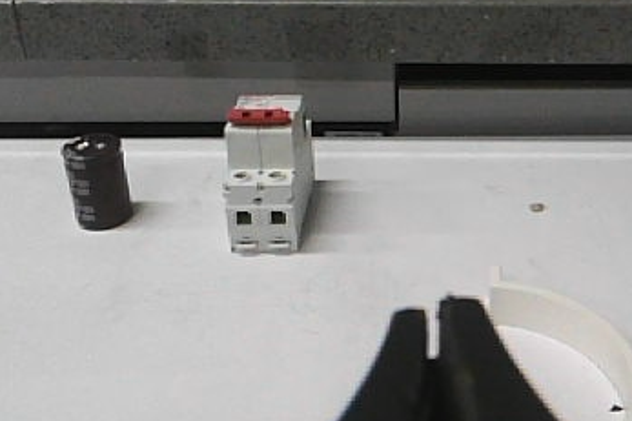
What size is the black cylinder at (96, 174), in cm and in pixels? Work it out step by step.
True size ≈ 5.2 cm
Opposite edges: (88, 134), (107, 227)
Size in the image = sqrt((107 - 88)^2 + (227 - 134)^2) = 95 px
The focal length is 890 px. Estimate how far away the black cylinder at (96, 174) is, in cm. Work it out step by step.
Depth = focal length * true size / size in the image = 890 * 5.2 / 95 = 48.7 cm
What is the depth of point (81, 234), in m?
0.490
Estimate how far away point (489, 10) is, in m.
0.534
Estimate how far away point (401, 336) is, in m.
0.104
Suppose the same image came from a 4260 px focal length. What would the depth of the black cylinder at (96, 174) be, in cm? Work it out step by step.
Depth = focal length * true size / size in the image = 4260 * 5.2 / 95 = 233.2 cm
